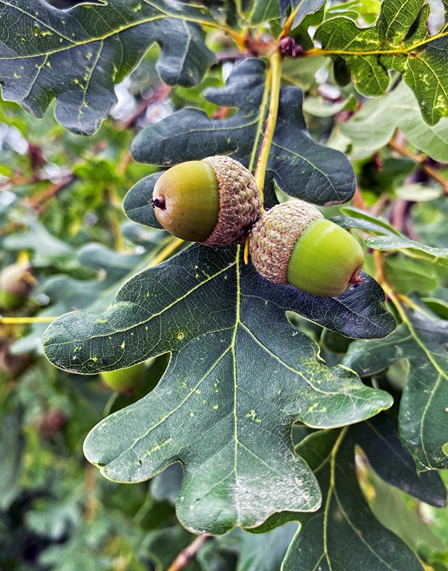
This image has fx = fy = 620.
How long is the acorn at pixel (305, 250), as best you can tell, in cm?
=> 2.5 cm end to end.
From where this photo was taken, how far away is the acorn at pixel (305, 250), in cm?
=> Somewhere near 12.6 cm.
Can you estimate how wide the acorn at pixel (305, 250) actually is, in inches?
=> About 0.6 in across.
